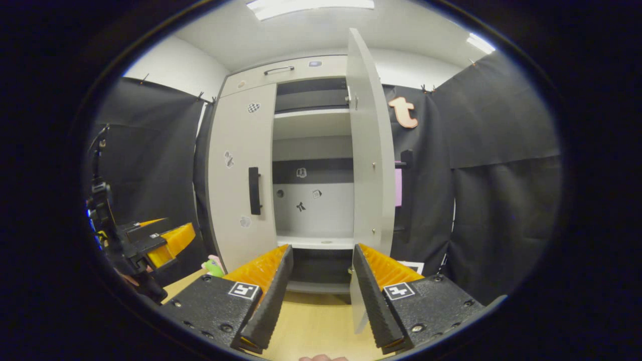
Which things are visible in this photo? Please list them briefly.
Cabinet, gripper jaws, dark curtains, letter-shaped decoration, ceiling lights
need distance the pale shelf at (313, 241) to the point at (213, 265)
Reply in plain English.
Just about 60.4 centimetres.
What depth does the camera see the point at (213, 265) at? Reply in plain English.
That's 59.5 centimetres.
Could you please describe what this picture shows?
The picture shows a wide-angle view over black and orange gripper jaws towards a pale cabinet with one door open, revealing mostly empty shelves, with dark hangings on either side.
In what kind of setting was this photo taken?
It was taken indoors, in an area enclosed by dark fabric hangings beneath a white ceiling.
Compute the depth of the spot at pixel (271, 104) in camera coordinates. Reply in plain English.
About 44.0 centimetres from the camera.
